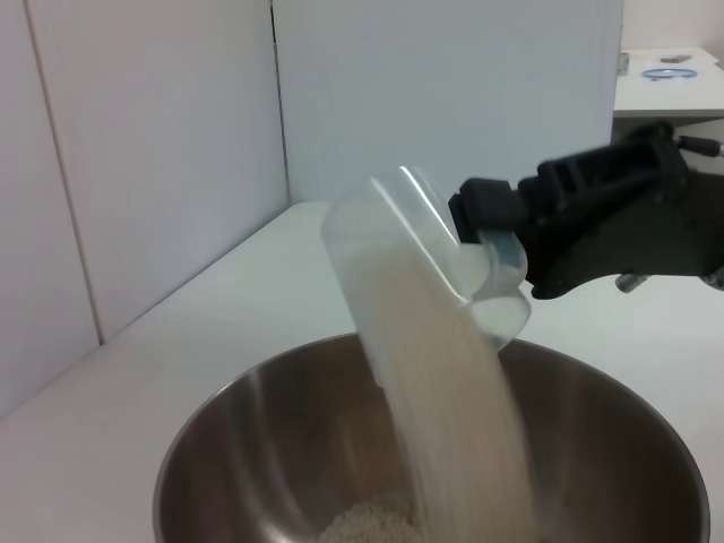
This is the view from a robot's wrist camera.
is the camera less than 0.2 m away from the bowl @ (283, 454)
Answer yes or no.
no

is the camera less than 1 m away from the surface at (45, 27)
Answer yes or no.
yes

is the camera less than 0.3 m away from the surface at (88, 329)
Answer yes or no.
no

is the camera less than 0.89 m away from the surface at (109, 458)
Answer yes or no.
yes

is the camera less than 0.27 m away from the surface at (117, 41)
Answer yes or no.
no

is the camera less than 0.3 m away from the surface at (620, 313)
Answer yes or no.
no

